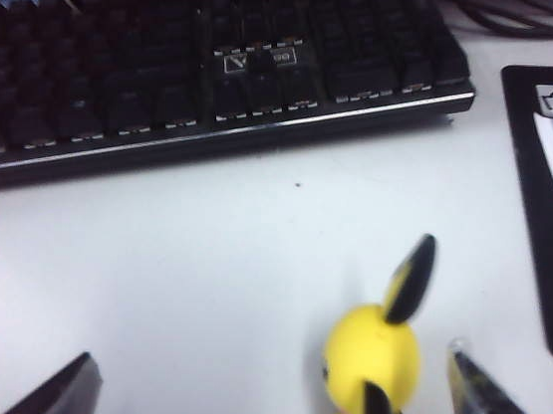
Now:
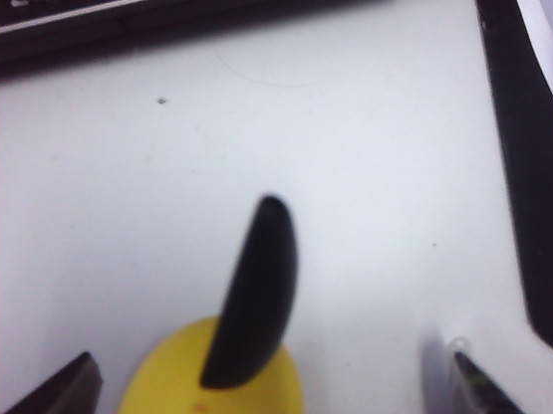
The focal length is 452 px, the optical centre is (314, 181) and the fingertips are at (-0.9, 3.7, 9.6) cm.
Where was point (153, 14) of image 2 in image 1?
[300, 130]
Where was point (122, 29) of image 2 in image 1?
[277, 138]
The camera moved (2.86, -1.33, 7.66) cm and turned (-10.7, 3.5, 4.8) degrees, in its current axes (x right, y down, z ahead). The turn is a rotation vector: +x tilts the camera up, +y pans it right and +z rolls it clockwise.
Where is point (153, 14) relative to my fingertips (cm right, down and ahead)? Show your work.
In image 1: (300, 130)
Lens distortion: small
With the camera's turn undone = (300, 130) rotated by (10.7, -3.5, -4.8) degrees = (263, 44)
Parallax in x = 263 - 153 = 110 px
Pixels from centre = 263 - 314 = -51 px
Depth = (focal length * move right - pixels from centre * move ahead) / parallax = (452 * 2.86 - (-51) * 7.66) / 110 = (1292.72 - (-390.66)) / 110 = 1683.38 / 110 = 15.3 cm
Right of the camera = (x - centre x) * depth / focal length = (153 - 314) * 15.3 / 452 = -5.4 cm
Down from the camera = (y - centre y) * depth / focal length = (14 - 181) * 15.3 / 452 = -5.7 cm
From the fingertips = (right, down, depth) - fingertips = (-5.4, -5.7, 15.3) - (-0.9, 3.7, 9.6) = (-4.5, -9.4, 5.7) cm
Between the fingers? no
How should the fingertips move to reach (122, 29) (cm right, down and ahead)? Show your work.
In image 1: (277, 138)
Lens distortion: small
With the camera's turn undone = (277, 138) rotated by (10.7, -3.5, -4.8) degrees = (240, 54)
Parallax in x = 240 - 122 = 118 px
Pixels from centre = 240 - 314 = -74 px
Depth = (focal length * move right - pixels from centre * move ahead) / parallax = (452 * 2.86 - (-74) * 7.66) / 118 = (1292.72 - (-566.84)) / 118 = 1859.56 / 118 = 15.8 cm
Right of the camera = (x - centre x) * depth / focal length = (122 - 314) * 15.8 / 452 = -6.7 cm
Down from the camera = (y - centre y) * depth / focal length = (29 - 181) * 15.8 / 452 = -5.3 cm
From the fingertips = (right, down, depth) - fingertips = (-6.7, -5.3, 15.8) - (-0.9, 3.7, 9.6) = (-5.8, -9.0, 6.2) cm
Between the fingers? no
